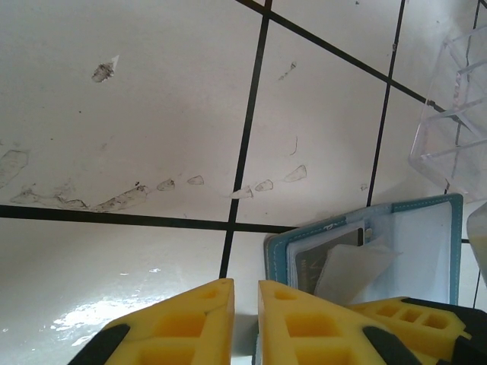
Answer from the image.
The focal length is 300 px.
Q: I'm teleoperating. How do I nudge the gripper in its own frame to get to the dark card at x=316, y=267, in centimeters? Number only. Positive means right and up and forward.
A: 3.9, -4.1, 5.8
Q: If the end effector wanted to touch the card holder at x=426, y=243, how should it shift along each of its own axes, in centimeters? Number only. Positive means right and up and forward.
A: 13.2, -6.3, 10.7
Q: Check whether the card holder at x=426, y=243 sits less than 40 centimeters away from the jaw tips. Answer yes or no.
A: yes
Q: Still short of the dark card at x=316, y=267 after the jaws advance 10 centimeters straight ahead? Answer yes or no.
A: no
